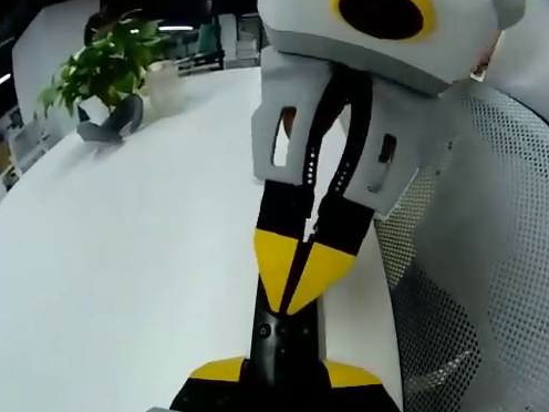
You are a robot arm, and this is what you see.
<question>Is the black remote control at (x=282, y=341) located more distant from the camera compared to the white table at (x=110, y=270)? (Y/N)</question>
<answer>N.</answer>
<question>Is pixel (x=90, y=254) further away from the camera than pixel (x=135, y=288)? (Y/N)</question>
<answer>Y.</answer>
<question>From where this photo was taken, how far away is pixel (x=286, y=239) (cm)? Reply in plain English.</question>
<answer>Along the camera's viewing axis, pixel (x=286, y=239) is 10.3 centimetres out.</answer>
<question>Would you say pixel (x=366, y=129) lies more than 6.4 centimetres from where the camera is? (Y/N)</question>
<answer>Y.</answer>
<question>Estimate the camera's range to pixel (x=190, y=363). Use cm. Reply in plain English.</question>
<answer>The camera's distance to pixel (x=190, y=363) comes out to 11.0 centimetres.</answer>
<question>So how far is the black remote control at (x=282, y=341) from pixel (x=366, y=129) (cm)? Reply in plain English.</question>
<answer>Measured in 3D, the distance from the black remote control at (x=282, y=341) to pixel (x=366, y=129) is 11.0 centimetres.</answer>
